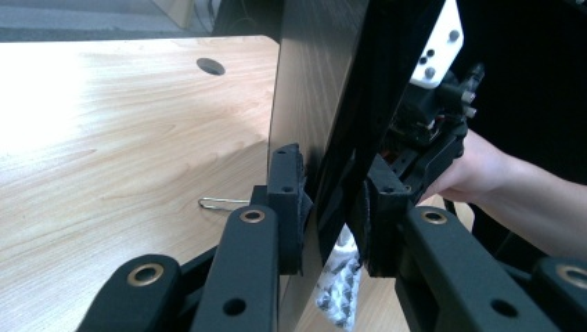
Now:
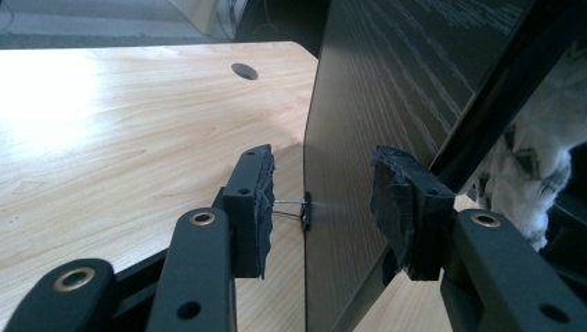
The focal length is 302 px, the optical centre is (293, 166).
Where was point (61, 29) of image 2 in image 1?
[27, 22]
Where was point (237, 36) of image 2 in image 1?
[215, 30]
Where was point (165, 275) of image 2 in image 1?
on the gripper
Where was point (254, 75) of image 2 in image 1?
[220, 70]
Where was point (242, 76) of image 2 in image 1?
[208, 72]
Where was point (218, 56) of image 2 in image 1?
[183, 50]
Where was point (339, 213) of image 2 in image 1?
hidden
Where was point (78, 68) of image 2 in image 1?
[22, 63]
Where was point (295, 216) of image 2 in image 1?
hidden
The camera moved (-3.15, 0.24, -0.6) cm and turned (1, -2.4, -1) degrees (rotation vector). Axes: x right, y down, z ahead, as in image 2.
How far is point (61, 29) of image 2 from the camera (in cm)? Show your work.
In image 1: (27, 22)
Lens distortion: small
With the camera's turn undone = (27, 22) rotated by (-1, 2.4, 1) degrees = (53, 29)
Shift in x = 53 − 61 = -8 px, too small to triangulate
Depth by eye ≈ 139.3 cm
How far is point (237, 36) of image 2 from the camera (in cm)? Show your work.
In image 1: (215, 30)
Lens distortion: small
With the camera's turn undone = (215, 30) rotated by (-1, 2.4, 1) degrees = (231, 36)
Shift in x = 231 − 237 = -6 px, too small to triangulate
Depth by eye ≈ 159.5 cm
